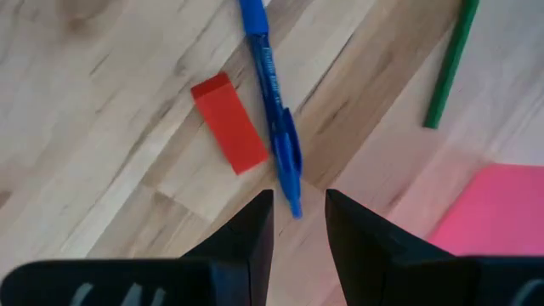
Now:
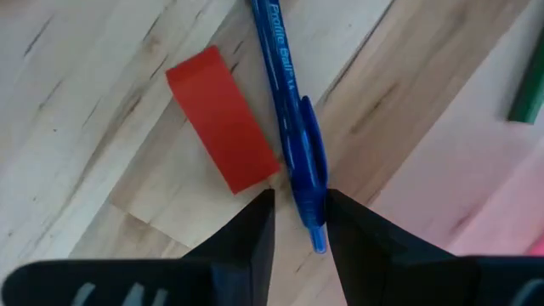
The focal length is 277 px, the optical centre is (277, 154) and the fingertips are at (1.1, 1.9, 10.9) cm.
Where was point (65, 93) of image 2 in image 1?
[116, 103]
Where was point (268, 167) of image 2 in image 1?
[261, 156]
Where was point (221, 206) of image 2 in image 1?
[227, 183]
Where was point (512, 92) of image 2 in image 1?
[425, 109]
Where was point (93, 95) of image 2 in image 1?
[136, 105]
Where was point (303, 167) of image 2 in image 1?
[285, 158]
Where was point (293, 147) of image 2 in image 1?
[279, 144]
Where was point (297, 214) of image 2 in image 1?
[281, 190]
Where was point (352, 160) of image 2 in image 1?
[319, 152]
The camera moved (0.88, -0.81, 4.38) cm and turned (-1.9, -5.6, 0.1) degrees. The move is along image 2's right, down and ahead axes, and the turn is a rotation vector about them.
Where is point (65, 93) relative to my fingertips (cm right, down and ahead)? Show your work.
Same point in image 1: (116, 103)
Lens distortion: small
Corrected for the turn = (116, 103) rotated by (1.9, 5.6, -0.1) degrees = (149, 96)
Shift in x = 149 − 65 = 84 px
Pixels from centre = 149 − 277 = -128 px
Depth = (focal length × move right − pixels from centre × move ahead) / shift = (277 × 0.88 − (-128) × 4.38) / 84 = (243.76 − (-560.64)) / 84 = 804.4 / 84 = 9.6 cm
Right of the camera = (x − centre x) × depth / focal length = (65 − 277) × 9.6 / 277 = -7.3 cm
Down from the camera = (y − centre y) × depth / focal length = (93 − 154) × 9.6 / 277 = -2.1 cm
From the fingertips = (right, down, depth) − fingertips = (-7.3, -2.1, 9.6) − (1.1, 1.9, 10.9) = (-8.4, -4.0, -1.3) cm
Between the fingers? no
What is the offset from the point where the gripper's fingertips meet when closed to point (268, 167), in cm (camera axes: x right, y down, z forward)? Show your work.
Same point in image 1: (261, 156)
Lens distortion: small
Corrected for the turn = (261, 156) rotated by (1.9, 5.6, -0.1) degrees = (288, 147)
Shift in x = 288 − 268 = 20 px
Pixels from centre = 288 − 277 = 11 px
Depth = (focal length × move right − pixels from centre × move ahead) / shift = (277 × 0.88 − 11 × 4.38) / 20 = (243.76 − 48.18) / 20 = 195.58 / 20 = 9.8 cm
Right of the camera = (x − centre x) × depth / focal length = (268 − 277) × 9.8 / 277 = -0.3 cm
Down from the camera = (y − centre y) × depth / focal length = (167 − 154) × 9.8 / 277 = 0.5 cm
From the fingertips = (right, down, depth) − fingertips = (-0.3, 0.5, 9.8) − (1.1, 1.9, 10.9) = (-1.4, -1.4, -1.1) cm
Between the fingers? maybe
